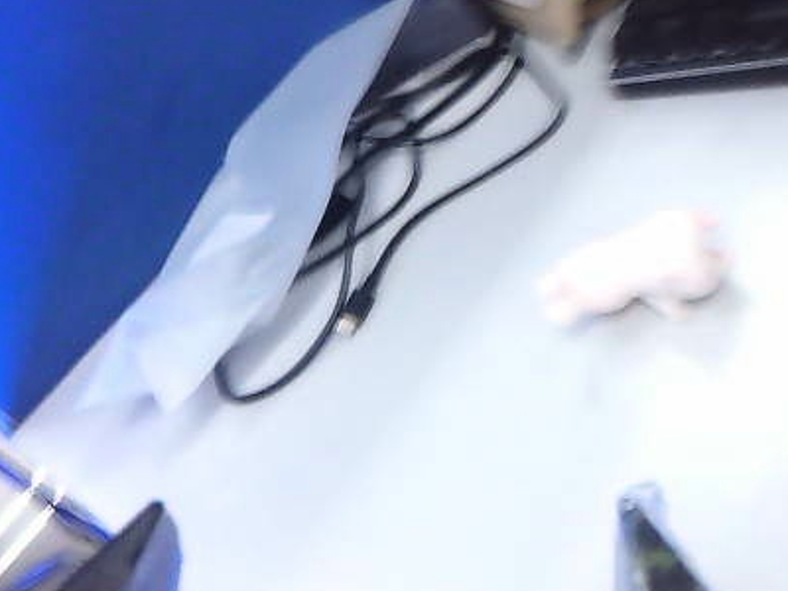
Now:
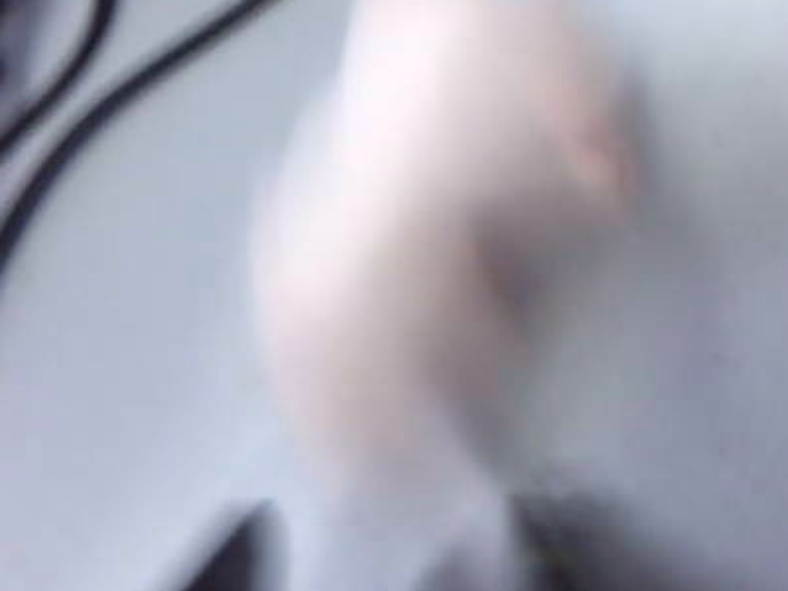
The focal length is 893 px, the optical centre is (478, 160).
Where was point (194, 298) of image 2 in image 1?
[479, 262]
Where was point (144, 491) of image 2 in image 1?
[470, 314]
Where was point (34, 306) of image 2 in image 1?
[401, 278]
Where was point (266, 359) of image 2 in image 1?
[514, 272]
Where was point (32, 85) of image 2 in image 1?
[378, 209]
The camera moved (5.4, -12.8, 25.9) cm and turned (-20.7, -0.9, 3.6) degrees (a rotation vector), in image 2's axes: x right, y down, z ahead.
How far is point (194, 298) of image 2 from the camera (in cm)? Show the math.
In image 1: (479, 262)
Lens distortion: small
With the camera's turn undone = (479, 262) rotated by (20.7, 0.9, -3.6) degrees = (490, -66)
Disparity in y = -66 - 298 = -364 px
Pixels from centre = -66 - 160 = -226 px
Depth = (focal length * move down - pixels from centre * move ahead) / disparity = (893 * (-12.8) - (-226) * 25.9) / (-364) = (-11430.4 - (-5853.4)) / (-364) = -5577 / (-364) = 15.3 cm
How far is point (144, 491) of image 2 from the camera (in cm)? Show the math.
In image 1: (470, 314)
Lens distortion: small
With the camera's turn undone = (470, 314) rotated by (20.7, 0.9, -3.6) degrees = (484, -12)
Disparity in y = -12 - 491 = -503 px
Pixels from centre = -12 - 160 = -172 px
Depth = (focal length * move down - pixels from centre * move ahead) / disparity = (893 * (-12.8) - (-172) * 25.9) / (-503) = (-11430.4 - (-4454.8)) / (-503) = -6975.6 / (-503) = 13.9 cm
